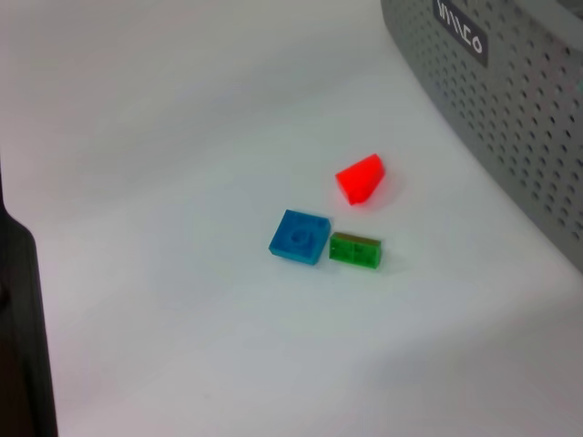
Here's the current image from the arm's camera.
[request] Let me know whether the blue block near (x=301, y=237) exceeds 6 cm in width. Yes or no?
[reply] no
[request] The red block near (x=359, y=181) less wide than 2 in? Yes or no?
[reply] yes
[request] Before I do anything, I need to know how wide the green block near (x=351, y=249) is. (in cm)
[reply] Somewhere near 1.7 cm.
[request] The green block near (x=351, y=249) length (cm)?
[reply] It's about 3.3 cm long.
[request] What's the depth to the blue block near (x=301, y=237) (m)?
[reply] Looks like 0.362 m.
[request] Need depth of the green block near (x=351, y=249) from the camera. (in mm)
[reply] I'd estimate 347 mm.
